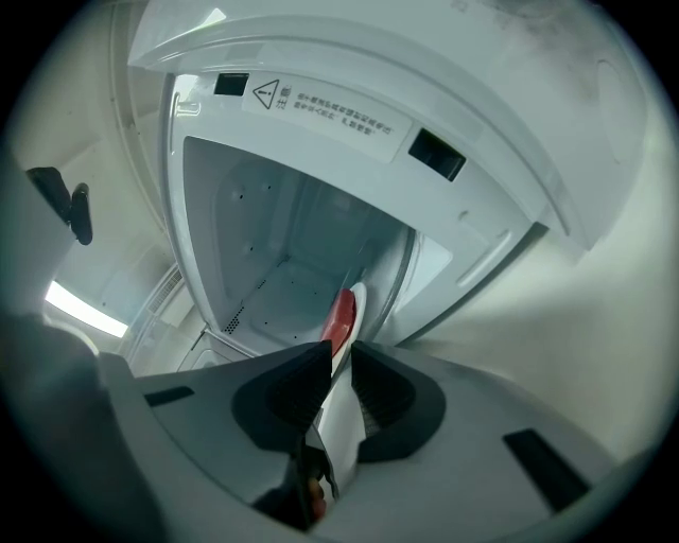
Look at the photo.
**Between the point at (364, 239) and the point at (399, 181), what's the distance in mm? Answer in a sentence.**
Measured point to point, the point at (364, 239) and the point at (399, 181) are 288 mm apart.

**What's the distance to the point at (364, 239) from the camera position in mm? Answer in a sentence.**
The point at (364, 239) has a depth from the camera of 346 mm.

**Straight-line distance, the point at (378, 362) to the point at (298, 154) in mm? Answer in a sentence.**
From the point at (378, 362) to the point at (298, 154) it is 108 mm.

**How far is the point at (378, 362) from me, looking through this camera in mm? Answer in a sentence.**
In camera coordinates, the point at (378, 362) has a depth of 76 mm.

**How far does the point at (220, 328) sit from the point at (418, 214) in mm? Answer in a sentence.**
As the crow flies, the point at (418, 214) to the point at (220, 328) is 306 mm.

**Give me the depth of the point at (436, 203). Report lengths in mm. Answer in a sentence.**
The picture puts the point at (436, 203) at a depth of 61 mm.

